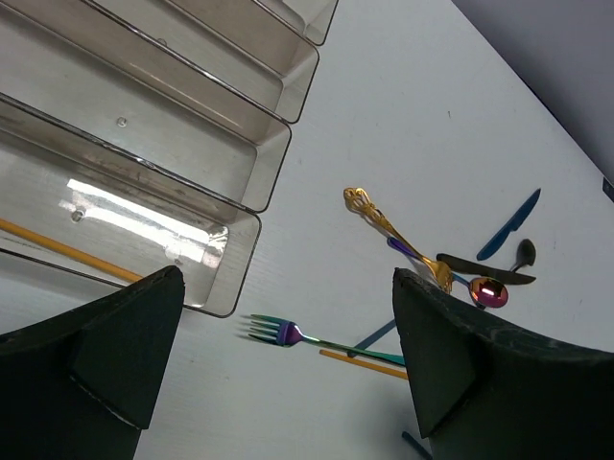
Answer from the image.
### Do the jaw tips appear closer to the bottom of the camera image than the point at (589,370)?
No

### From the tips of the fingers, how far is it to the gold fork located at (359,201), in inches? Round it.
Approximately 11 in

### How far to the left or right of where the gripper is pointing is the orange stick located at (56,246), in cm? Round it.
Left: 16 cm

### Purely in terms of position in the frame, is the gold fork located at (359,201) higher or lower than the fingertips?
Higher

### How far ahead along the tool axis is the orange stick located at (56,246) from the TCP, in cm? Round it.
Approximately 7 cm

